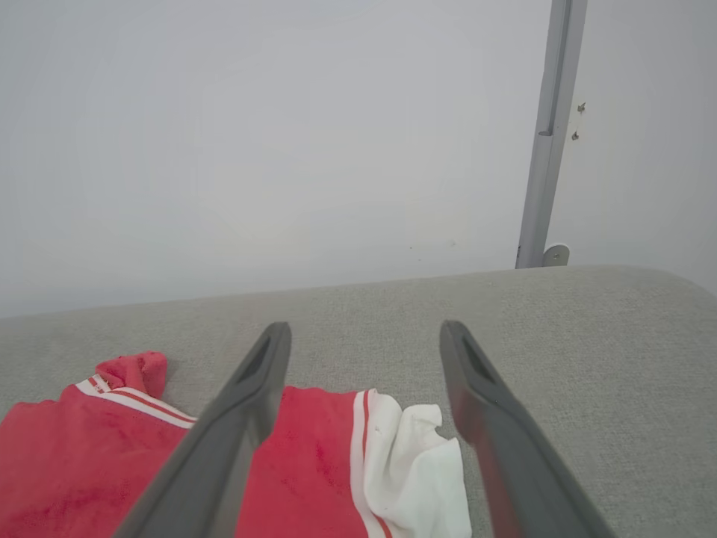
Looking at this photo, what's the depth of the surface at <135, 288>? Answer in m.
0.598
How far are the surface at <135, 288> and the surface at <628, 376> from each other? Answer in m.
0.654
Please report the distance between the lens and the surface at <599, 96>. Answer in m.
0.517
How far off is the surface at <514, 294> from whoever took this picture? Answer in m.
0.377
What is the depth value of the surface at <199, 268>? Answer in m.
0.584
